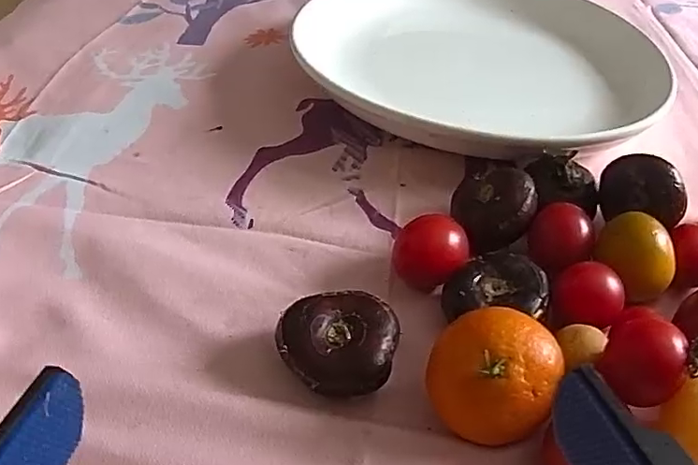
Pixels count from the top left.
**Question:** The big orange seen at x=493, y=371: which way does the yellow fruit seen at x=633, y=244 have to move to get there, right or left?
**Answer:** left

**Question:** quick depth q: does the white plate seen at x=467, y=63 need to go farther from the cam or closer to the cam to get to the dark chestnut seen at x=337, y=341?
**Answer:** closer

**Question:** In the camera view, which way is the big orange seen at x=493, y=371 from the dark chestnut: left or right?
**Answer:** right

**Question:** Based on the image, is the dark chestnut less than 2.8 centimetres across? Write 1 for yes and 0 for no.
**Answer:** 0

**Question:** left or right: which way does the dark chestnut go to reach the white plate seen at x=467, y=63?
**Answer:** right

